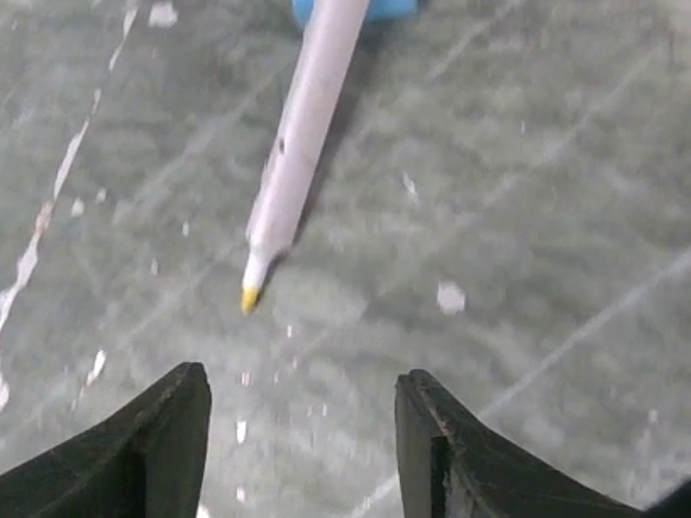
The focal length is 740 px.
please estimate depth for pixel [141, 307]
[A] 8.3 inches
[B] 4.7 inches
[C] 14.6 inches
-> A
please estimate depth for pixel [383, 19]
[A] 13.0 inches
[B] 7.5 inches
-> B
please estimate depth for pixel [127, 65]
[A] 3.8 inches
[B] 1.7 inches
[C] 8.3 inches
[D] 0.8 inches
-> C
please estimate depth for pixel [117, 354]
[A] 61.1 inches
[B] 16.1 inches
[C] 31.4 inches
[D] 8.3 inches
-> D
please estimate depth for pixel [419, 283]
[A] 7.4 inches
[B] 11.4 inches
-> A
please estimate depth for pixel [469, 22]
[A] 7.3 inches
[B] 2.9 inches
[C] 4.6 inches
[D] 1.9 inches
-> A
